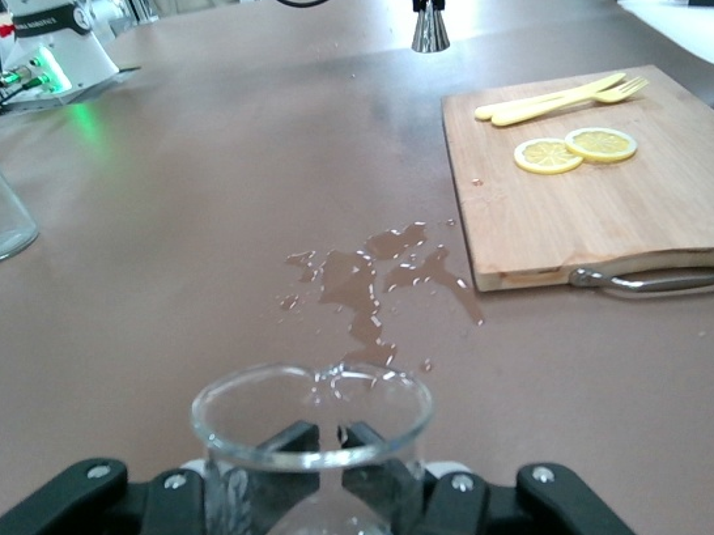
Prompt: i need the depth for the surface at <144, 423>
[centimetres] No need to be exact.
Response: approx. 31 centimetres

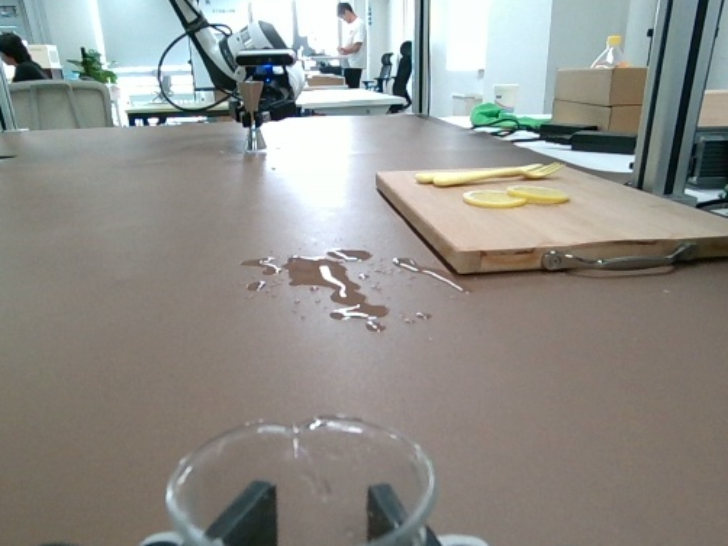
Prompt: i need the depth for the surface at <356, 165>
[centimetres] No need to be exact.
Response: approx. 85 centimetres

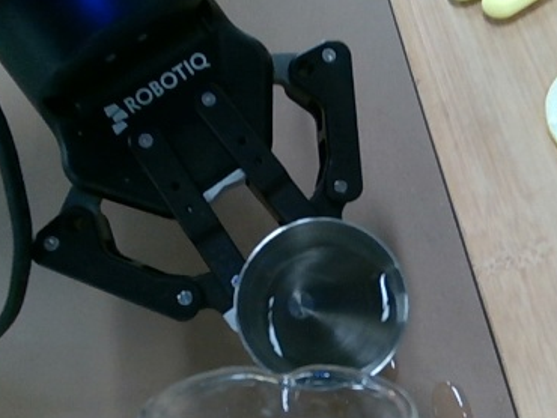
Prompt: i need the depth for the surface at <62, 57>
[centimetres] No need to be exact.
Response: approx. 18 centimetres

